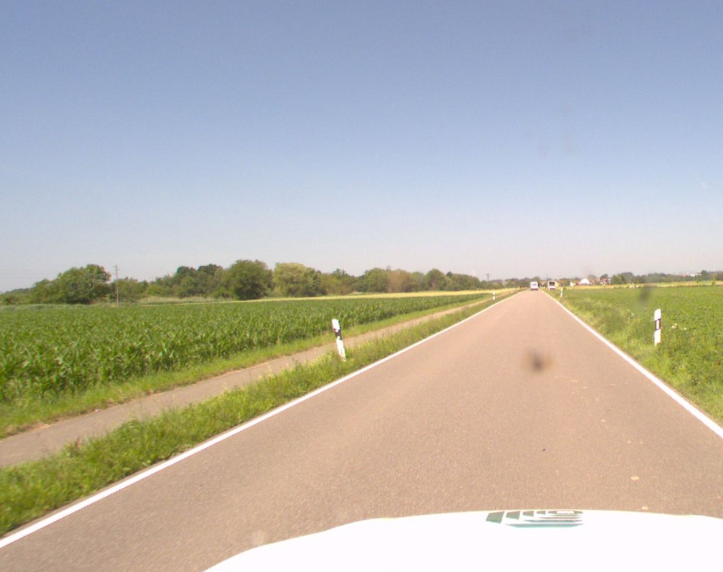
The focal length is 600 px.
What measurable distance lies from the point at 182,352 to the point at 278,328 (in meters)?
7.47

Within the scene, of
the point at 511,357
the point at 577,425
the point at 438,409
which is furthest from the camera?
the point at 511,357

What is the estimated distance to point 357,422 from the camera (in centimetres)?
740

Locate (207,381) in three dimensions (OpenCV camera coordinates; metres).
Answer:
(-3.24, 2.13, 15.10)

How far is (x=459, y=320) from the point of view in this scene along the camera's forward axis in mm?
28913

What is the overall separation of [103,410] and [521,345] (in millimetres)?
8797

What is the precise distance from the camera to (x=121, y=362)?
14.9 m

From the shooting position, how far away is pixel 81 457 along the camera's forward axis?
6.52 metres

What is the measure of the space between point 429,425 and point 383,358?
7803 mm

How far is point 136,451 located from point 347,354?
7.85 m

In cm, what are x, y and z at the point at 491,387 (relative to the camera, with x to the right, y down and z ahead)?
(196, 150, 875)

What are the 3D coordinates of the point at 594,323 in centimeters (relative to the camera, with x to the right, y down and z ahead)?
(876, 143, 2105)

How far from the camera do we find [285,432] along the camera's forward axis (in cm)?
731

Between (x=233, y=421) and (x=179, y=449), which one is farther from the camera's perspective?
(x=233, y=421)

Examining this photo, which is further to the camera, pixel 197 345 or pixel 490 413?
pixel 197 345

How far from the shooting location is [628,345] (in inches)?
514

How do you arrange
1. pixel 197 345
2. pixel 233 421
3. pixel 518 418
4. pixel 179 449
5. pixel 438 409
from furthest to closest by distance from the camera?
pixel 197 345 → pixel 233 421 → pixel 438 409 → pixel 179 449 → pixel 518 418

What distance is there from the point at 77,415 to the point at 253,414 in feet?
14.2

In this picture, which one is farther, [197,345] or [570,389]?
[197,345]

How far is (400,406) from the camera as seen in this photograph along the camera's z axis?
8.05 meters

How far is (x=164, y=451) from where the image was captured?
22.6ft

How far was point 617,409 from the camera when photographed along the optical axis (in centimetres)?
672

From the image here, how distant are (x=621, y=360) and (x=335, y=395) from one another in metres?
5.76
